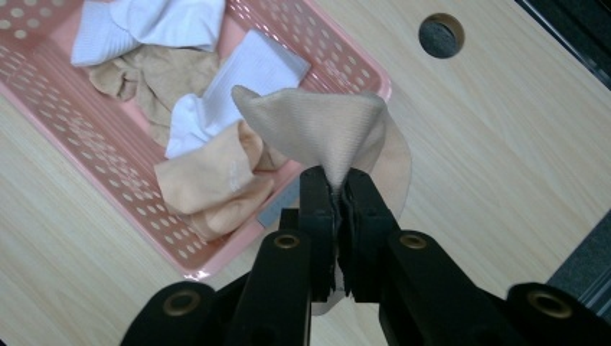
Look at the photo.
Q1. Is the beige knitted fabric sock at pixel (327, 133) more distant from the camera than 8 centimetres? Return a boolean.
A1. True

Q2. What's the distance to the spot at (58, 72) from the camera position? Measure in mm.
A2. About 303 millimetres

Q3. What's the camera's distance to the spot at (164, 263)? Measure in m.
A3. About 0.302 metres

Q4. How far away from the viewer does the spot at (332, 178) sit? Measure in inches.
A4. About 4.4 inches

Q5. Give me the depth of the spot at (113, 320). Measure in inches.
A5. About 11.7 inches

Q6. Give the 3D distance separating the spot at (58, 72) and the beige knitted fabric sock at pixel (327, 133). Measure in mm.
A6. About 324 millimetres

